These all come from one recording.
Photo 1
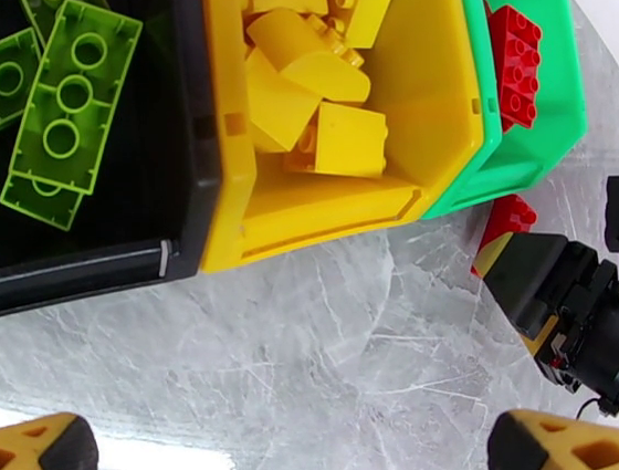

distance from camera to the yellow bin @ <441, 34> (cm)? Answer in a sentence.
It's 18.9 cm away.
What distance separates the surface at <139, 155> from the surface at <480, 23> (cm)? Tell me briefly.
About 16.4 cm, straight-line.
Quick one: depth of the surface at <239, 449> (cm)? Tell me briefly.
24.1 cm, roughly.
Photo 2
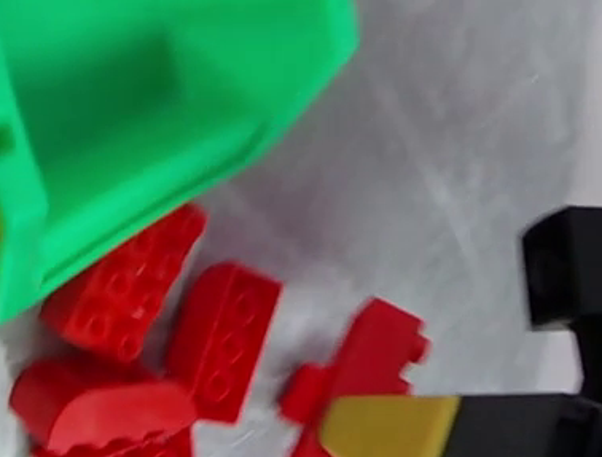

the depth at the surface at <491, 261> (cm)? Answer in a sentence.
It's about 48.5 cm away.
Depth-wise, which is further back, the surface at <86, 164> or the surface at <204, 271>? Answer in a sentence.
The surface at <204, 271> is further away.
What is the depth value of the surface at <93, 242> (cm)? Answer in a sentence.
Its depth is about 19.3 cm.
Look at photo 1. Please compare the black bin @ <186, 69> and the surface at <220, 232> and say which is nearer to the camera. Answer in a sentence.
That would be the black bin @ <186, 69>.
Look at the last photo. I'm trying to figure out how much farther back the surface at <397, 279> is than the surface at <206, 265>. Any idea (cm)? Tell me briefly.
11.4 cm behind.
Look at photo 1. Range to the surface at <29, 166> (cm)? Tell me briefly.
Looks like 13.4 cm.
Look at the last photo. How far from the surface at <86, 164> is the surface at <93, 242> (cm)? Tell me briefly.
About 2.5 cm, straight-line.
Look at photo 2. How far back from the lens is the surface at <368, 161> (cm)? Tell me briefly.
Depth: 34.8 cm.
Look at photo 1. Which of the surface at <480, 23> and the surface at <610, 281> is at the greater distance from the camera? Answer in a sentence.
The surface at <610, 281>, it's more distant.
